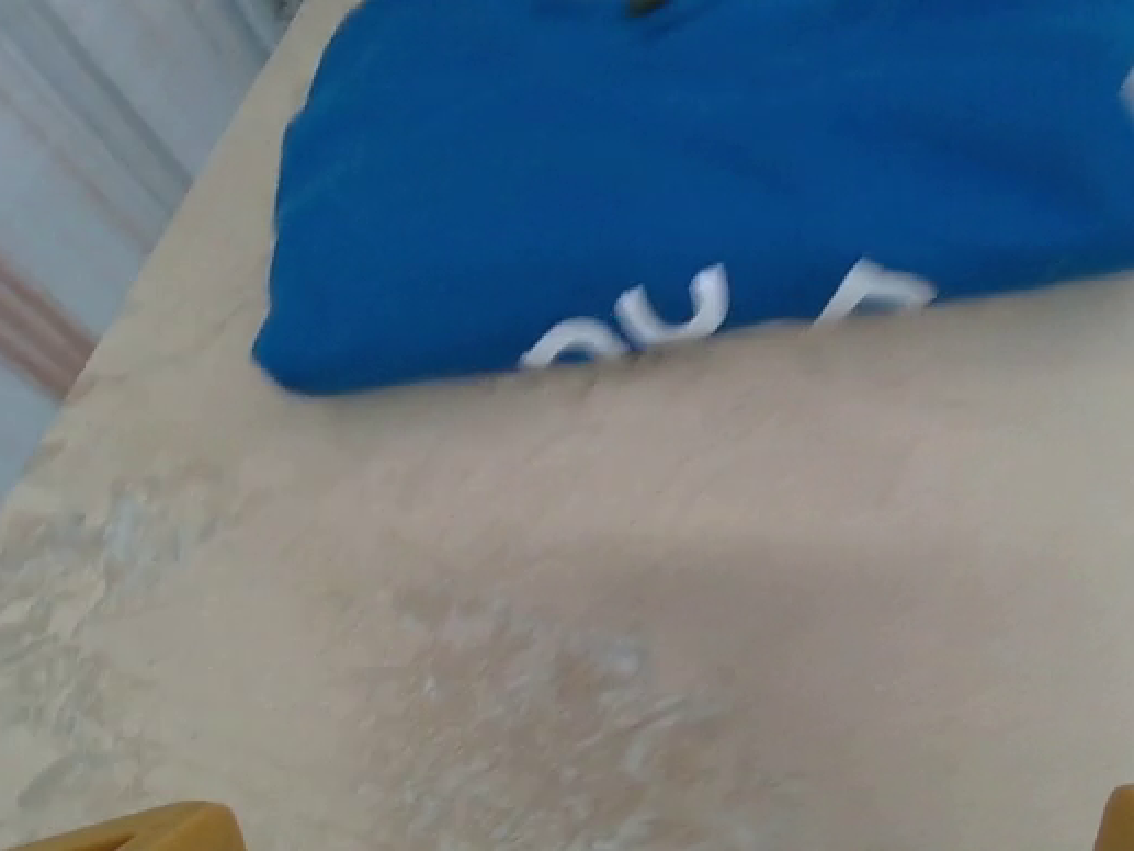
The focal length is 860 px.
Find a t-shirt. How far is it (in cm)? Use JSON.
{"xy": [709, 185], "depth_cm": 23.6}
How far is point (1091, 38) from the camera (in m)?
0.218
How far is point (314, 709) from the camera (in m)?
0.218
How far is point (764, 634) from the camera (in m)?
0.203
